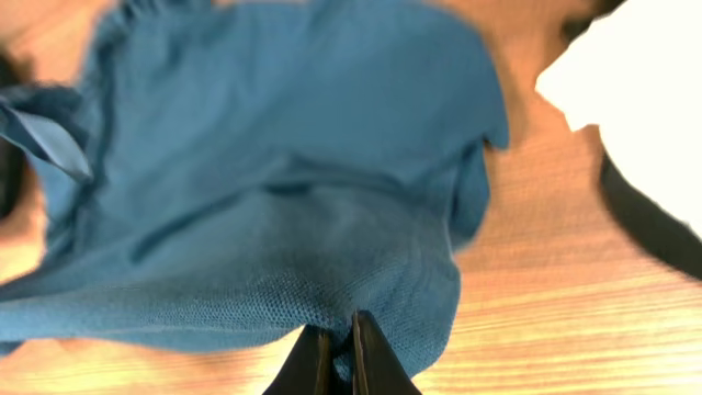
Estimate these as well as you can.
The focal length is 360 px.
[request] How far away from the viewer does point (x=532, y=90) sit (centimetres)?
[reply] Point (x=532, y=90) sits about 30.8 centimetres away.
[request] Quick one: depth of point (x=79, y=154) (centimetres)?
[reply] Roughly 45.7 centimetres from the viewpoint.
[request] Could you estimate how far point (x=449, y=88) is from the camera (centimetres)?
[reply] The depth is 32.2 centimetres.
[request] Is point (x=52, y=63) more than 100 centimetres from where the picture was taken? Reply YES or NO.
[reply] NO
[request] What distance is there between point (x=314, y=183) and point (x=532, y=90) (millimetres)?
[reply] Looks like 214 millimetres.
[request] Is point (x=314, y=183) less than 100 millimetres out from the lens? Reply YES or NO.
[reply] NO
